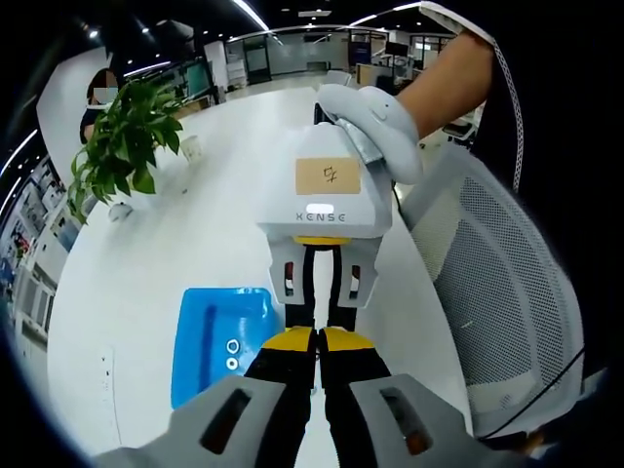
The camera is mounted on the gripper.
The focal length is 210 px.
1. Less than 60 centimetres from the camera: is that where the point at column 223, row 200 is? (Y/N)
Y
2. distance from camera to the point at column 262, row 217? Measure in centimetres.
Roughly 8.6 centimetres from the viewpoint.
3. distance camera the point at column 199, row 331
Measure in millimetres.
227 millimetres, roughly.
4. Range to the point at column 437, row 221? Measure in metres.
Estimated at 0.309 metres.
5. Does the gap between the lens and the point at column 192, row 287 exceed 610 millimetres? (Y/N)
N
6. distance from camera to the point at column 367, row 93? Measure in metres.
Close to 0.076 metres.
